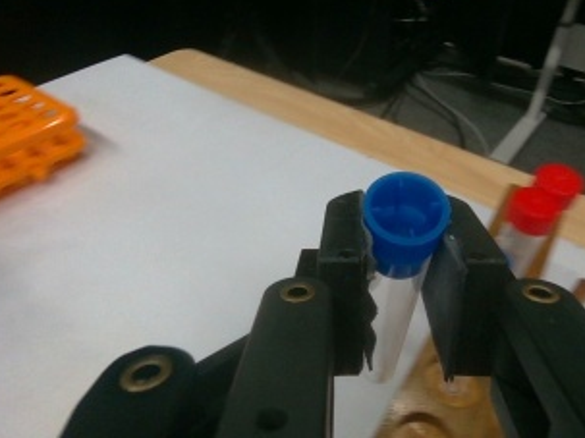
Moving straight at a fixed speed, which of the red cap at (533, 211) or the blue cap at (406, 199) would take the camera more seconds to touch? the red cap
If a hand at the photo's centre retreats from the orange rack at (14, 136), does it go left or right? right
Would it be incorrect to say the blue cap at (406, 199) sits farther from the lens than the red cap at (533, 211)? yes
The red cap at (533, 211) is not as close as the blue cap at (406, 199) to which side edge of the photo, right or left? left
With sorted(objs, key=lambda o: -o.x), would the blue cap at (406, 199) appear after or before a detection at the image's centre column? before
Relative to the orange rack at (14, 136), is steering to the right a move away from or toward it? away from
